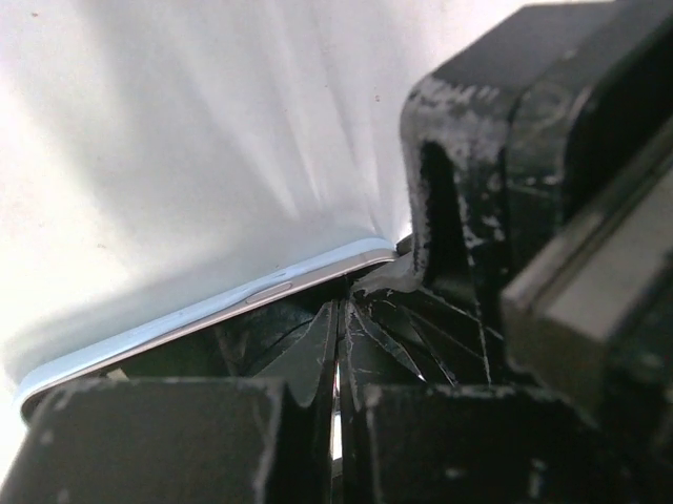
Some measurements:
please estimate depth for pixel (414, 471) approx. 3.1 cm
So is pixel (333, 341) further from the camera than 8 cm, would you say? yes
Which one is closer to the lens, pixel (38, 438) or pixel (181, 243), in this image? pixel (38, 438)
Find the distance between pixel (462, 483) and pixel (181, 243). approx. 12.3 cm
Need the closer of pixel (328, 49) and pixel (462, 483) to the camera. pixel (462, 483)
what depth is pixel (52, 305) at approx. 13.3 cm
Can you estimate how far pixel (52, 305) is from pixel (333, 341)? approx. 9.6 cm
